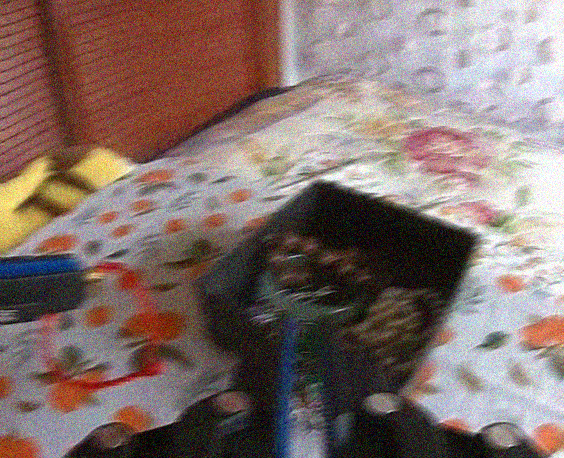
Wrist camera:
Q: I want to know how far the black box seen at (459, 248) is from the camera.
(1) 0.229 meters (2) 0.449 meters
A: 1
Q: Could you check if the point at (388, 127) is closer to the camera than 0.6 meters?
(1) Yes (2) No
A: 2
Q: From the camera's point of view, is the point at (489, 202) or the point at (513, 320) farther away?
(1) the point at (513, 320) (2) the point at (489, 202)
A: 2
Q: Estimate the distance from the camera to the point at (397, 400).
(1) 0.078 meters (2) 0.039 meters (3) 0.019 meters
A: 1
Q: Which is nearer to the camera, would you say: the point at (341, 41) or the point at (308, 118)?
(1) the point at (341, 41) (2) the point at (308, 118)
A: 2
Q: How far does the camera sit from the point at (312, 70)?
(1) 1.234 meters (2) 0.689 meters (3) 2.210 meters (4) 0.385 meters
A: 3
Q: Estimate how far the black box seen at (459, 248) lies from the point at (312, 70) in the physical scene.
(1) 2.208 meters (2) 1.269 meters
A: 1
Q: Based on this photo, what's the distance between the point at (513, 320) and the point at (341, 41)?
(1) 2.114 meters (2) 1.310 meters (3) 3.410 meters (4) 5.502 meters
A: 1
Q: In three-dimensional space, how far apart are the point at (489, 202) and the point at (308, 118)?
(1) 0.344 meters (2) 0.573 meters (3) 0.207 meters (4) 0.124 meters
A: 2
